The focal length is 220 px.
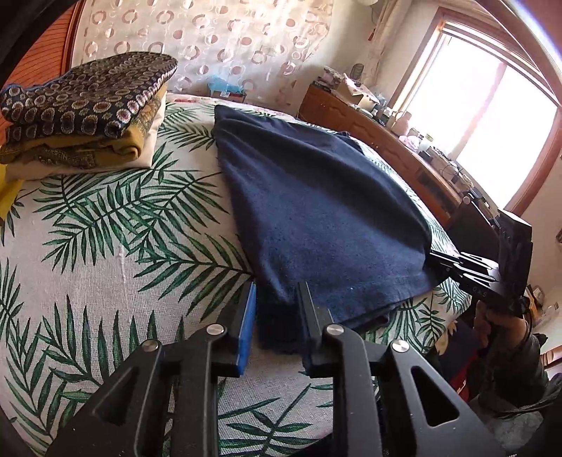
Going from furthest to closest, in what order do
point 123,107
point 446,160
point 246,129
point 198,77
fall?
point 198,77
point 446,160
point 246,129
point 123,107

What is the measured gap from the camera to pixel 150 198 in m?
0.17

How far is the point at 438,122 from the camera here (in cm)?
125.5

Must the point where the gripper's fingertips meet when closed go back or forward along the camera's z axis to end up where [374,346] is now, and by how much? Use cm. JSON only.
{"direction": "back", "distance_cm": 5.9}

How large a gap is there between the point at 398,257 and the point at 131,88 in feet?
1.10

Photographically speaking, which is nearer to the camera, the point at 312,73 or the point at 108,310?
the point at 108,310

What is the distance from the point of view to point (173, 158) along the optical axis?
20.6 cm

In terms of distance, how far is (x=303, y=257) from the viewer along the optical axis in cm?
16.0

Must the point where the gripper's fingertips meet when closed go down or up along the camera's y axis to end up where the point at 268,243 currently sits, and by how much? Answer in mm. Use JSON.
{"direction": "up", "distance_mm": 31}

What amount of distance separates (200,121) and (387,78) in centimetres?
214.8

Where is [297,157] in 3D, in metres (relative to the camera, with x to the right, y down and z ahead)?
(0.025, -0.091, 0.235)

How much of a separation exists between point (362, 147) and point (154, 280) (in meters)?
0.51

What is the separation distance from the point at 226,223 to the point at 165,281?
7.3 cm

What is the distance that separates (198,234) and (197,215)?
20 mm

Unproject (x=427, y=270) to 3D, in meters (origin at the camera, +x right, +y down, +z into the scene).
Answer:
(0.204, 0.044, 0.237)

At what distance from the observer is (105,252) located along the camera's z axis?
120 millimetres

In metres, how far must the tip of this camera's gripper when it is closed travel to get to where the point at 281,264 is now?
0.03

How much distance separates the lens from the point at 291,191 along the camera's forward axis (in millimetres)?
208

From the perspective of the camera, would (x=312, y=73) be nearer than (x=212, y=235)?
No

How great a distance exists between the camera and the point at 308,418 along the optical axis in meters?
0.10

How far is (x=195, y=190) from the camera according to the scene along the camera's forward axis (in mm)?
189

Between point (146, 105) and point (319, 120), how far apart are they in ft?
6.61

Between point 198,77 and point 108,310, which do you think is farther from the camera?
point 198,77

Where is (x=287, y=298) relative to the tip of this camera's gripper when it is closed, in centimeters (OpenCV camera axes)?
(0.7, 0.3, 0.0)

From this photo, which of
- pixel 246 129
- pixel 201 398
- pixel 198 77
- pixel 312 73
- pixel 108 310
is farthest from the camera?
pixel 312 73

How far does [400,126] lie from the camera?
136.5cm

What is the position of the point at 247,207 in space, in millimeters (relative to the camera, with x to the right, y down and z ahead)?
(-24, -25, 179)
